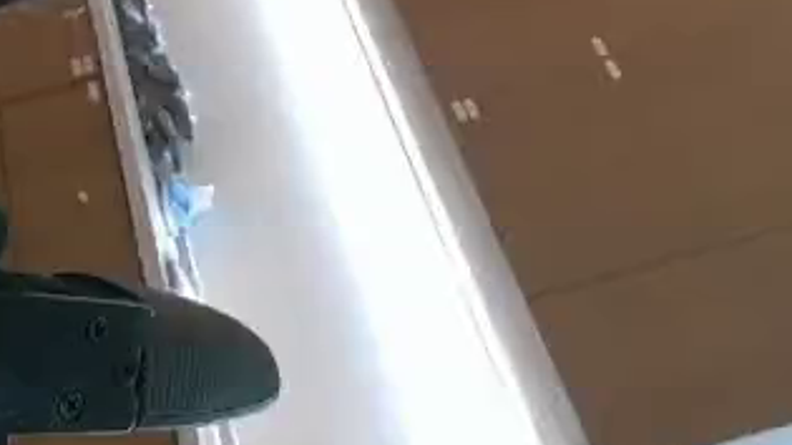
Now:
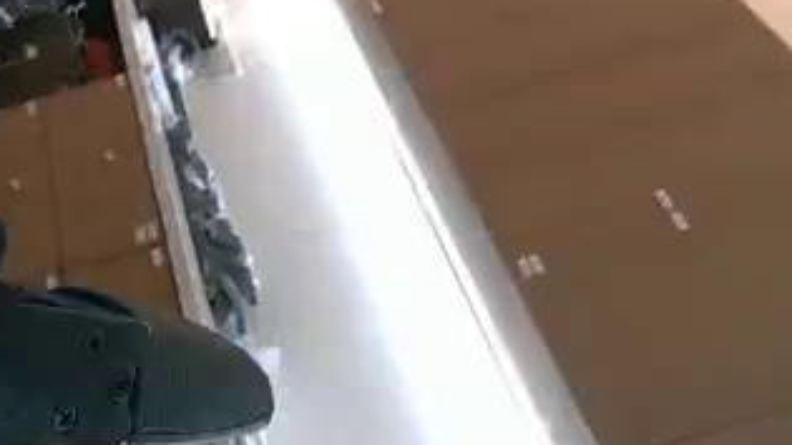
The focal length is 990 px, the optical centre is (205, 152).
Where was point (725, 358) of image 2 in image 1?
[644, 203]
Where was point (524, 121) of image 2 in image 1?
out of view
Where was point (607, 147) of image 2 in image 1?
out of view
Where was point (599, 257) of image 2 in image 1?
[533, 103]
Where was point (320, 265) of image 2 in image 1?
[258, 103]
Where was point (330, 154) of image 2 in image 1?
out of view
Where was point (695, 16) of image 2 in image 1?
out of view
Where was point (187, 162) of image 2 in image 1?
out of view
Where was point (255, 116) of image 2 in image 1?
out of view
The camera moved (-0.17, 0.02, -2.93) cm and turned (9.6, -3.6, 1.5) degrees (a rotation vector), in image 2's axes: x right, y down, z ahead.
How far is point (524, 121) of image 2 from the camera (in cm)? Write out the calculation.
Match in image 1: out of view, so can't triangulate
Estimated depth ≈ 232.9 cm
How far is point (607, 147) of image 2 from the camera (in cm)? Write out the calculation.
Match in image 1: out of view, so can't triangulate
Estimated depth ≈ 221.1 cm
